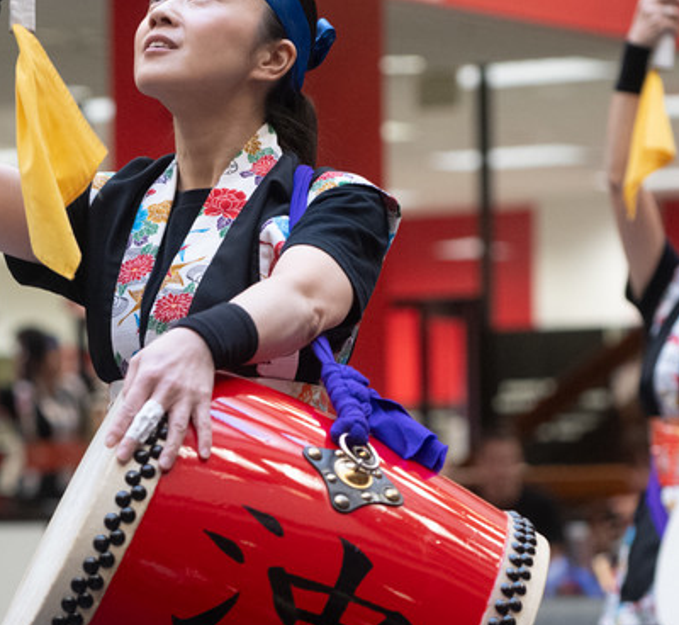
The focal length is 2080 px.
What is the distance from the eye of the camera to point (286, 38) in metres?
2.24

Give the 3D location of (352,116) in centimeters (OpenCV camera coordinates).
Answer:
(4, -56, 590)

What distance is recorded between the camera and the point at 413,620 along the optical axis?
75.3 inches

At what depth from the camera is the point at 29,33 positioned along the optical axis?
6.92 ft

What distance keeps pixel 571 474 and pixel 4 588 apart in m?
5.03

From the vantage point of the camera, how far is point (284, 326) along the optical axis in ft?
6.42

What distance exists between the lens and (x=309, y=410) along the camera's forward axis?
1.98 m

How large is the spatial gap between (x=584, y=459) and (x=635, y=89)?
10430mm

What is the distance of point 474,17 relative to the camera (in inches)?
338

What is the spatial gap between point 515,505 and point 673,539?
3.76 metres

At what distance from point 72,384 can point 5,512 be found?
2.78 metres

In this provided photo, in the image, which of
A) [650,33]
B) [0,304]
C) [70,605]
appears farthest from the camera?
[0,304]

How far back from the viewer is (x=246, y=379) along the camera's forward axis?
6.49ft

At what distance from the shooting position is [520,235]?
21.1 m

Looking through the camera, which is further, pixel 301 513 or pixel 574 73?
pixel 574 73

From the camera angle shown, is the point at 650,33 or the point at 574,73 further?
the point at 574,73

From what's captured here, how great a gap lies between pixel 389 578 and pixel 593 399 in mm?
12444

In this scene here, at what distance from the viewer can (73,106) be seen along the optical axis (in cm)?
217

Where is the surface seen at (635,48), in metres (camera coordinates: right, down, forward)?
(0.54, -0.48, 3.79)

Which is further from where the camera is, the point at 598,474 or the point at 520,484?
the point at 598,474

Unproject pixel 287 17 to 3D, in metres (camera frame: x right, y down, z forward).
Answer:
(-0.06, -0.32, 2.23)

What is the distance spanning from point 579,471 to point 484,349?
2227 millimetres

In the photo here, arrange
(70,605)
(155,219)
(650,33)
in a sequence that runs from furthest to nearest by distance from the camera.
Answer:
1. (650,33)
2. (155,219)
3. (70,605)
